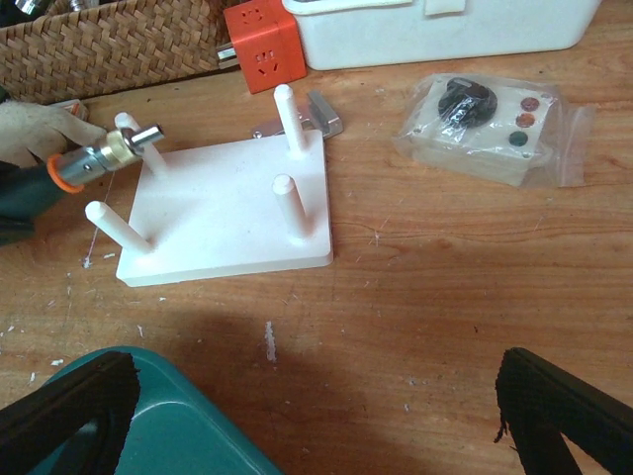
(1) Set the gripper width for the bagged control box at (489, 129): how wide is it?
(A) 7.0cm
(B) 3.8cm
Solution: (A) 7.0cm
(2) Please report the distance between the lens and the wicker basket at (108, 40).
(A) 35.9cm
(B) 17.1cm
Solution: (A) 35.9cm
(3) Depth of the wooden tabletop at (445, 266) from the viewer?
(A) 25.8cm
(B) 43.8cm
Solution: (A) 25.8cm
